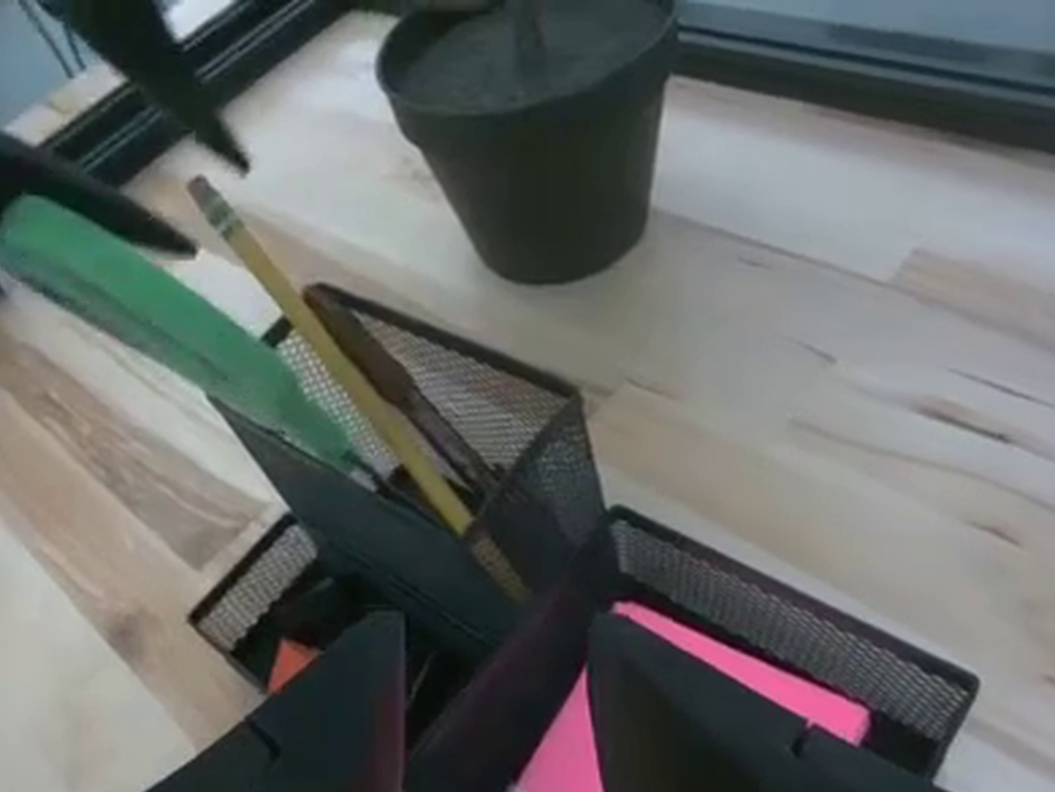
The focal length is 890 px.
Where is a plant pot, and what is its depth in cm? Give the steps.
Pixel: (535, 150)
Opposite edges: (413, 142), (654, 142)
Size in pixels = 654 - 413 = 241 px
Physical size: about 9.6 cm
Distance = focal length * physical size / size in pixels = 890 * 9.6 / 241 = 35.5 cm
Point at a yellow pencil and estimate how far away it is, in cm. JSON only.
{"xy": [391, 424], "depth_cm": 25.1}
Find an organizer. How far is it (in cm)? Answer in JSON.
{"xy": [511, 408], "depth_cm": 24.3}
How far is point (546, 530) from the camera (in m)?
0.242
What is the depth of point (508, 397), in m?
0.242
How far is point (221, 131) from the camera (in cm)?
20.7
